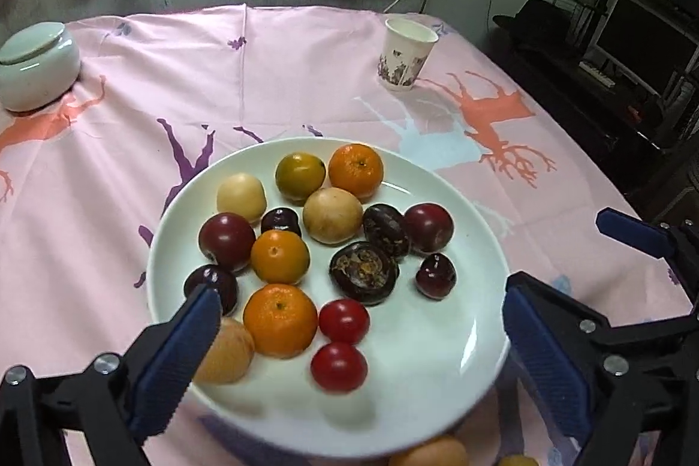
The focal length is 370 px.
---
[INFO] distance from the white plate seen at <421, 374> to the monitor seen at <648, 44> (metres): 1.500
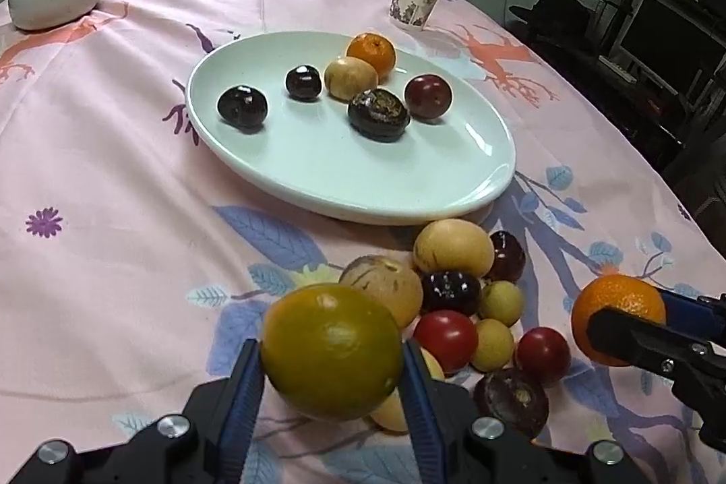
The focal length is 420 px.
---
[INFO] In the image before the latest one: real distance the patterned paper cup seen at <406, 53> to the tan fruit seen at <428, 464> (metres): 0.430
